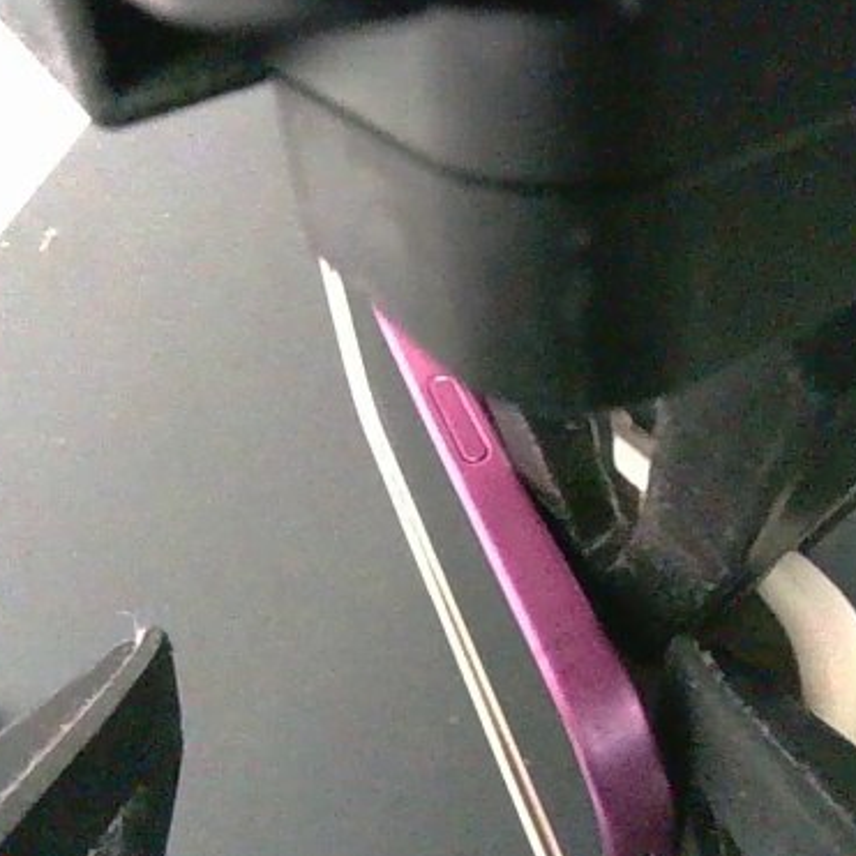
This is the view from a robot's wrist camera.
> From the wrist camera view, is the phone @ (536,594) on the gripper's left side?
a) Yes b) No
b) No
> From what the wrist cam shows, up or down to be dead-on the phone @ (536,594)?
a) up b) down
a) up
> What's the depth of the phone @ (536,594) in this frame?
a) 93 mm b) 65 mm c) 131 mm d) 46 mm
a) 93 mm
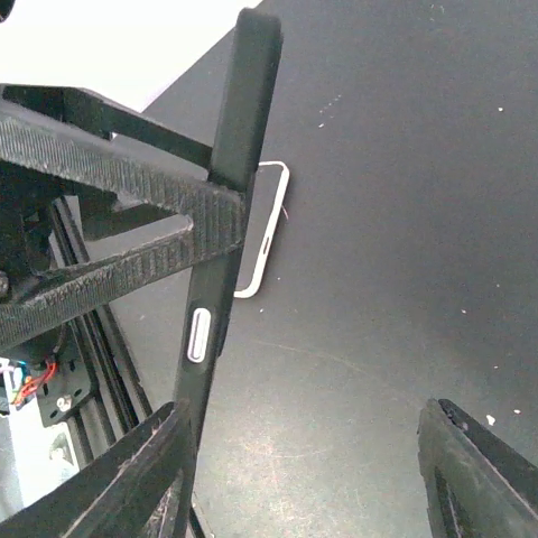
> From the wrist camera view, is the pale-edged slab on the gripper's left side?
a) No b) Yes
b) Yes
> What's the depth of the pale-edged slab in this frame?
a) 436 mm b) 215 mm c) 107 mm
a) 436 mm
